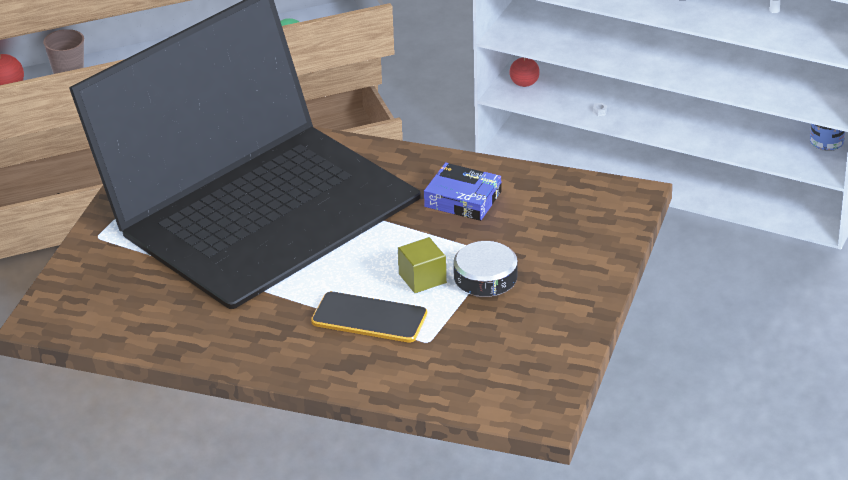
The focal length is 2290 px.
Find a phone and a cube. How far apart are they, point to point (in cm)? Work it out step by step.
Phone: pixel (369, 316), depth ≈ 300.7 cm
Cube: pixel (422, 265), depth ≈ 303.1 cm
Difference in the image plane ≈ 9.6 cm
Depth difference = 303.1 − 300.7 = 2.4 cm
Distance = √(difference in the image plane² + depth difference²) = √(9.6² + 2.4²) = 9.9 cm
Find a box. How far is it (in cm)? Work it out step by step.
Pixel: (462, 191)
Opposite edges: (430, 183), (495, 199)
Span in the image = √((495 − 430)² + (199 − 183)²) = 67 px
Physical span ≈ 9.4 cm
Depth = focal length × physical span ÷ span in the image = 2290 × 9.4 ÷ 67 = 321.3 cm
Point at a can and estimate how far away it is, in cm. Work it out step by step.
Pixel: (485, 269)
Opposite edges: (454, 269), (516, 269)
Span in the image = 516 − 454 = 62 px
Physical span ≈ 8.2 cm
Depth = focal length × physical span ÷ span in the image = 2290 × 8.2 ÷ 62 = 302.9 cm
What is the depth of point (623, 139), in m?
4.717
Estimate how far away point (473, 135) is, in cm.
475.5
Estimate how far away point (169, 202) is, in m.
3.209
